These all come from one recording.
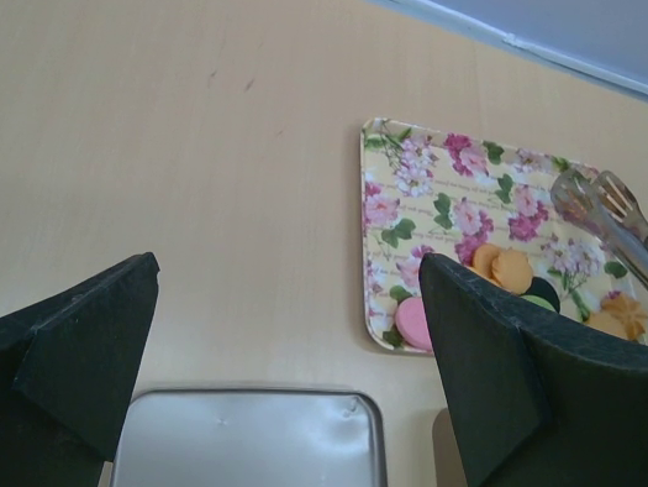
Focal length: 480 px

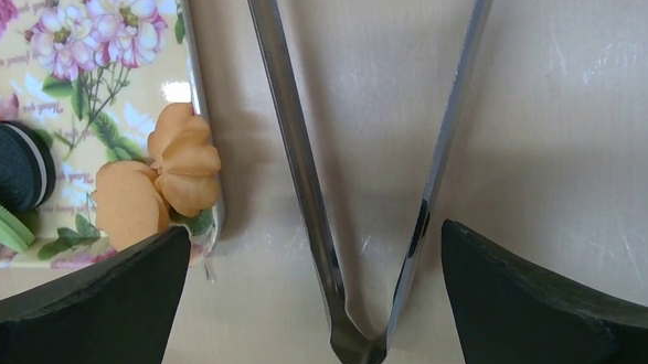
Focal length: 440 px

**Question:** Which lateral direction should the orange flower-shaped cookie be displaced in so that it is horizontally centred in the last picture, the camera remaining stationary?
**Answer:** right

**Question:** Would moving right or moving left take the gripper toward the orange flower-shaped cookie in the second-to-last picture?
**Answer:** right

